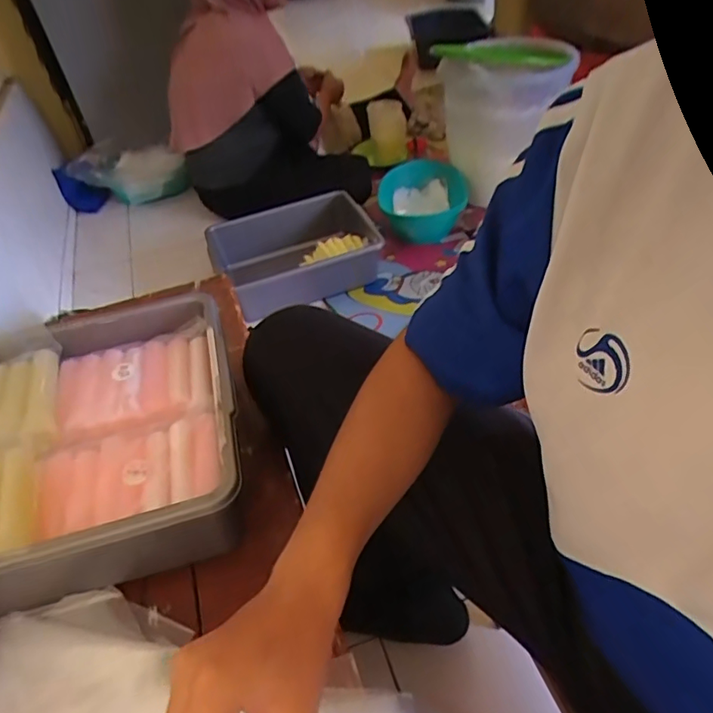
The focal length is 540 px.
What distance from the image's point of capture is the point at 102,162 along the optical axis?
84.63 inches

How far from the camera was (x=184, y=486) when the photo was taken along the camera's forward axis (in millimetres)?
519

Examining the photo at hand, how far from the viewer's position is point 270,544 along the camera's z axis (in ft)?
1.78

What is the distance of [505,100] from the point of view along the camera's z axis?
1.37 m

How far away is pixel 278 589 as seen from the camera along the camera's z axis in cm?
32.8

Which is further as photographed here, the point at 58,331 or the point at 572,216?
the point at 58,331

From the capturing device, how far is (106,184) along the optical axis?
211.1 centimetres

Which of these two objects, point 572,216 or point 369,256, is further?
point 369,256

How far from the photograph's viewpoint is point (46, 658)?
470 mm

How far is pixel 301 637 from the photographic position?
0.984 ft

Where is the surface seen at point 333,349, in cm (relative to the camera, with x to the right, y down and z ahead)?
(-2.6, -0.8, 60.9)

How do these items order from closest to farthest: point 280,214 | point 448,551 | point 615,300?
point 615,300
point 448,551
point 280,214

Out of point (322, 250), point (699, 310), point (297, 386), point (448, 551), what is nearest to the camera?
point (699, 310)

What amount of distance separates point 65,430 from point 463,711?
0.59 m

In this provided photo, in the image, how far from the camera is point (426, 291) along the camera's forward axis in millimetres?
1309

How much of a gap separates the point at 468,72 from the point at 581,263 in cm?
143.4

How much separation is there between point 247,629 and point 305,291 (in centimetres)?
103.3

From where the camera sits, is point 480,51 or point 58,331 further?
point 480,51

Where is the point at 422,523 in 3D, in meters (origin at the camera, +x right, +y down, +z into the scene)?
(0.068, 0.171, 0.556)

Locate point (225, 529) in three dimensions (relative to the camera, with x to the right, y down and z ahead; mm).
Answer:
(-129, 170, 535)

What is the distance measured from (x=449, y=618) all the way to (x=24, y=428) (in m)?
0.56

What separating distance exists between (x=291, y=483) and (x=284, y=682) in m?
0.31

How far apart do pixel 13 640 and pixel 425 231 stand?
1249 mm
